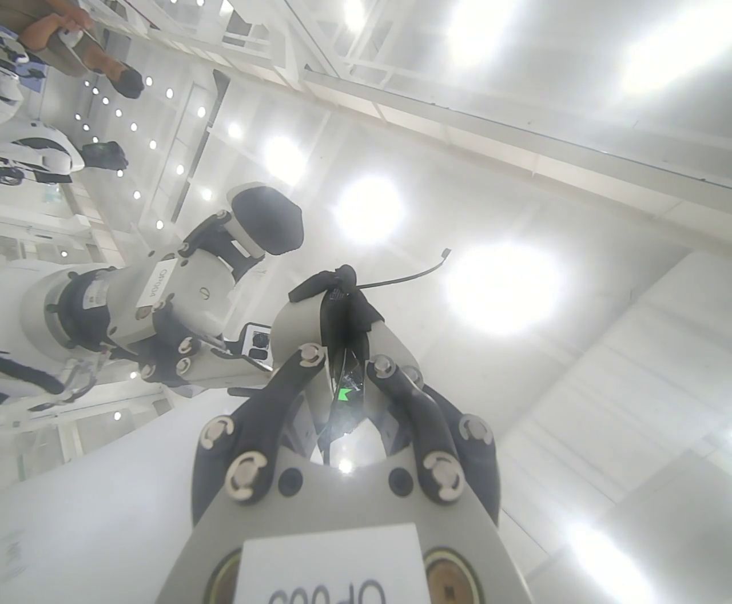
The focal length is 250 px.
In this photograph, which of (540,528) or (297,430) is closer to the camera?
(297,430)

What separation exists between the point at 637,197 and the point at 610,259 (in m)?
0.526

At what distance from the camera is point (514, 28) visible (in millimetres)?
2394

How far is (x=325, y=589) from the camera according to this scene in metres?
0.046

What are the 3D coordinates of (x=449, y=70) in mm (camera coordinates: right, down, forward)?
(1057, -2478, 2759)

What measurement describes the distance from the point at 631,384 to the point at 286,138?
5220 mm

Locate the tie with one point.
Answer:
[400, 279]

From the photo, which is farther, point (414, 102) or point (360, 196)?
point (360, 196)

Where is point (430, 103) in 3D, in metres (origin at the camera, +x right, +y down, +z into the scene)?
(0.860, -2.151, 2.799)

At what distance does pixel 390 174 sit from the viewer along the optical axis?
3291mm

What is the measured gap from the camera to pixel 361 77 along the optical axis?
335.1 centimetres

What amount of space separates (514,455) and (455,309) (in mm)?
1633

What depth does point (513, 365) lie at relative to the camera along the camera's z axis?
8.736ft

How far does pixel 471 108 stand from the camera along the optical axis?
105.28 inches

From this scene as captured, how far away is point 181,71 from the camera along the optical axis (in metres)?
4.962

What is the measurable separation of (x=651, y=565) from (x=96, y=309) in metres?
3.895

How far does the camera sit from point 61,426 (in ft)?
12.855

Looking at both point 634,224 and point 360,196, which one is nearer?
point 634,224
